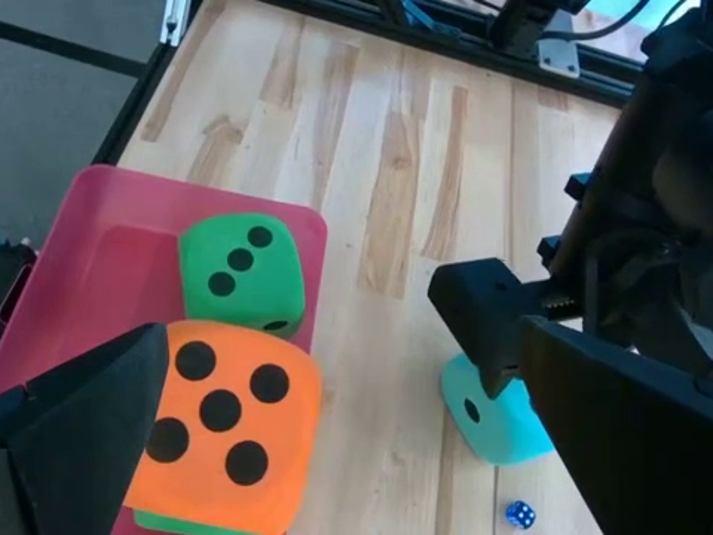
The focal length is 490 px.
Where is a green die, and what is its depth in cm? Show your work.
Pixel: (239, 260)
Opposite edges: (181, 276), (302, 276)
Size in the image = 302 − 181 = 121 px
Actual size ≈ 7.7 cm
Distance = focal length × actual size / size in the image = 490 × 7.7 / 121 = 31.2 cm
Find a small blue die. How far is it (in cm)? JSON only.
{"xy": [516, 511], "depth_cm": 34.7}
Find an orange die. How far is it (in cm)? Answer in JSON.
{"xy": [219, 477], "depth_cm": 18.6}
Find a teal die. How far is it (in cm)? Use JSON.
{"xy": [496, 422], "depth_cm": 31.8}
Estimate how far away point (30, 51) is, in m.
1.529
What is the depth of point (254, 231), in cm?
32.7
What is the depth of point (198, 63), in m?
0.500
